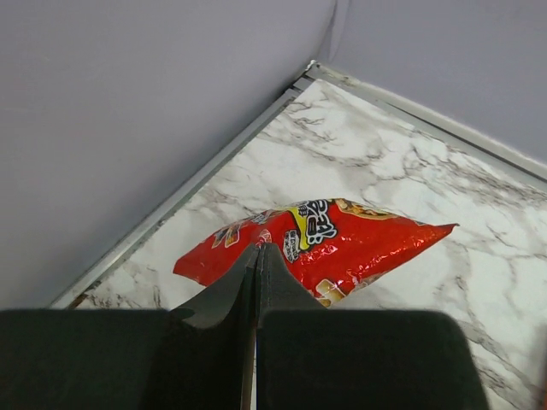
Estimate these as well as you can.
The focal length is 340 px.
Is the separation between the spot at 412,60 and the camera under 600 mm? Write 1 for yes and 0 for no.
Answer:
1
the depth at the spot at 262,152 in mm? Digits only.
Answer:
362
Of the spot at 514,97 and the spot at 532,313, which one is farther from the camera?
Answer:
spot at 514,97
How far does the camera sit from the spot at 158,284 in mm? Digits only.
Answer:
281
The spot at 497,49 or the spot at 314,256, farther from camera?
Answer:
spot at 497,49
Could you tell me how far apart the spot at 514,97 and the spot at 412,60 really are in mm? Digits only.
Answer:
117
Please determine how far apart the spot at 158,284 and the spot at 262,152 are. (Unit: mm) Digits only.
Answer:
171
